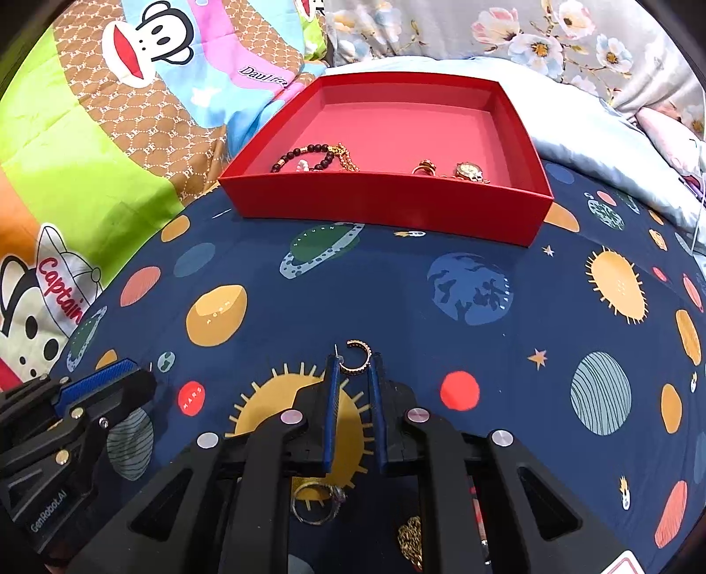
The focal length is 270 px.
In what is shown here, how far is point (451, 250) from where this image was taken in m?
0.166

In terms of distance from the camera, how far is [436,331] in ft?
0.440

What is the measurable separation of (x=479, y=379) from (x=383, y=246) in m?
0.102

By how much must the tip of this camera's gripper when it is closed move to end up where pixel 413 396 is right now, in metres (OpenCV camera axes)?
(0.020, -0.002, -0.038)

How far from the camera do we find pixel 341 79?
28.0cm

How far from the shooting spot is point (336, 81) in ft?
0.927

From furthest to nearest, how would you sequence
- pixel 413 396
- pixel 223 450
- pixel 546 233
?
pixel 546 233 → pixel 413 396 → pixel 223 450

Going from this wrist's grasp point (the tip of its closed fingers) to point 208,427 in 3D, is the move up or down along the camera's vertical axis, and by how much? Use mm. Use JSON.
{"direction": "down", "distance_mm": 29}

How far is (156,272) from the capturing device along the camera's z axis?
0.631 feet

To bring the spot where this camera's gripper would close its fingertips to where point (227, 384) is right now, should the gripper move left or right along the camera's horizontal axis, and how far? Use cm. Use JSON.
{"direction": "left", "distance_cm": 6.8}

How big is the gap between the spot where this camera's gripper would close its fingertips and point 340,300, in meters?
0.043

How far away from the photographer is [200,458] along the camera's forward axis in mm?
57

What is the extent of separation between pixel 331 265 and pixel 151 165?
286 mm

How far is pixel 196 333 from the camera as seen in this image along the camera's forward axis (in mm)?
148

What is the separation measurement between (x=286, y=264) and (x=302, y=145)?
176 mm

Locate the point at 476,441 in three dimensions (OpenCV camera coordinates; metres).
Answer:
(0.037, 0.044, 0.070)

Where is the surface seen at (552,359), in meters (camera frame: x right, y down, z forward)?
(0.104, 0.032, 0.114)

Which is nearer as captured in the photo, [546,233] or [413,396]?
[413,396]

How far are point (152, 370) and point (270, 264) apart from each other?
4.25 inches

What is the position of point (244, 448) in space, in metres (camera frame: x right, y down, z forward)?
(-0.034, 0.047, 0.071)

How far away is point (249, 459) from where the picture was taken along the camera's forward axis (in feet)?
0.197

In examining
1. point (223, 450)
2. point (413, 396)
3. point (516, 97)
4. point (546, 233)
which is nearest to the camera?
point (223, 450)

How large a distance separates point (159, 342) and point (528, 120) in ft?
1.585

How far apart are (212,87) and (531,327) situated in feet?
1.825

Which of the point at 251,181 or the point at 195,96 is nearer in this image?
the point at 251,181

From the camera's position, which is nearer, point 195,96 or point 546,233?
point 546,233

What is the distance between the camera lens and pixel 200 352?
0.460 ft
